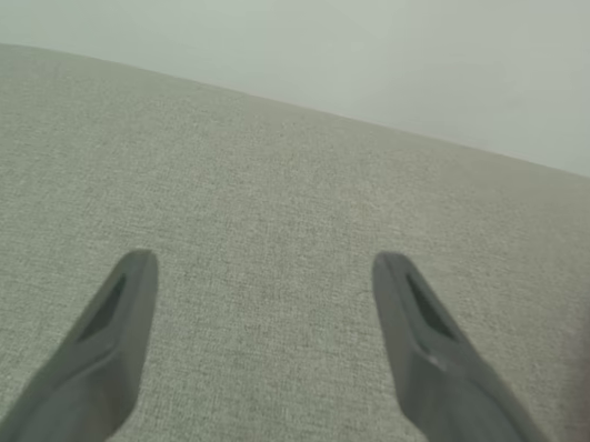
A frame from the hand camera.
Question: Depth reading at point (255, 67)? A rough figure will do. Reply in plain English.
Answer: Around 628 millimetres.

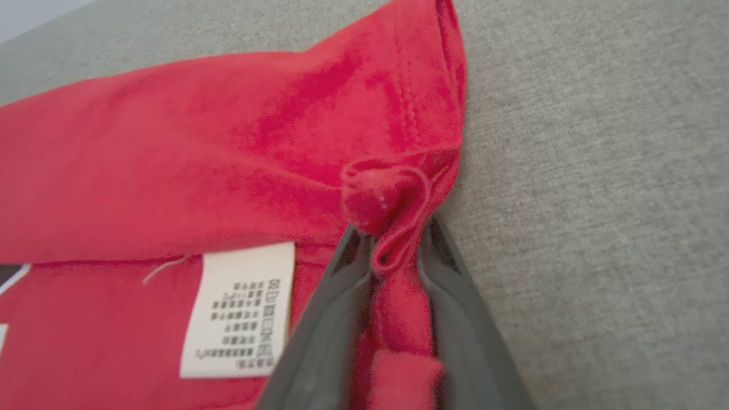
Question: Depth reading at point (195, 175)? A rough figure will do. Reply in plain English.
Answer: Around 119 millimetres.

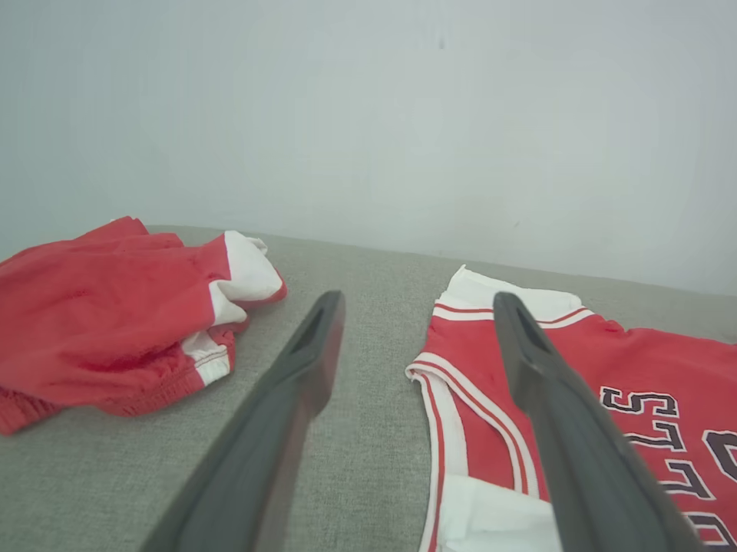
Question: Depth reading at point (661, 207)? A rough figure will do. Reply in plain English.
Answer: Around 607 millimetres.

